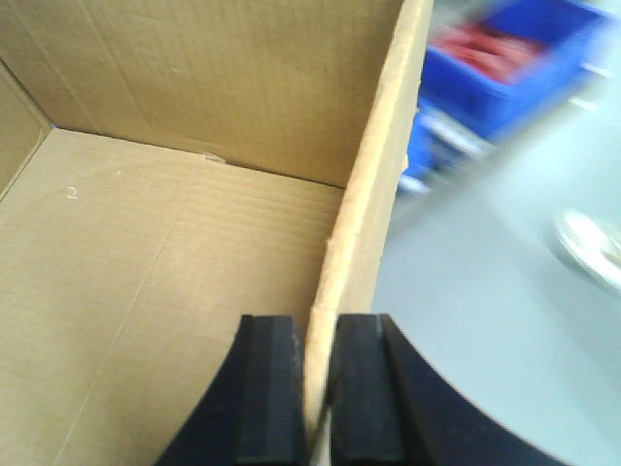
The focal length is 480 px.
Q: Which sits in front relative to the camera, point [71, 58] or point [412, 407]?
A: The nearer one is point [412, 407].
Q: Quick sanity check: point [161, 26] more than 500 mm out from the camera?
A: No.
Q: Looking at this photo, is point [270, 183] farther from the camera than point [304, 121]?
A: Yes.
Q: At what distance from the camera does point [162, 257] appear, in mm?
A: 332 mm.
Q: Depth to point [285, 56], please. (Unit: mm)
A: Estimated at 264 mm.
